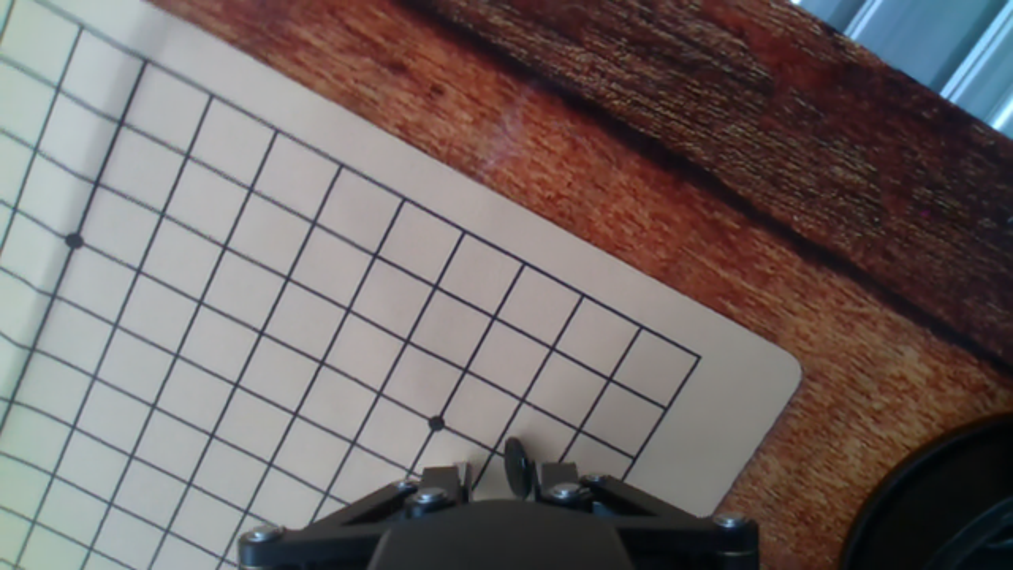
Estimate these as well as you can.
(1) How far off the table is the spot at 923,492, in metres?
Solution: 0.025
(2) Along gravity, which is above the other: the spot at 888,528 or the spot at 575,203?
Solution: spot at 888,528
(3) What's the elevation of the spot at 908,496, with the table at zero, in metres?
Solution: 0.021
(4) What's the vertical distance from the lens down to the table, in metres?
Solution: 0.245
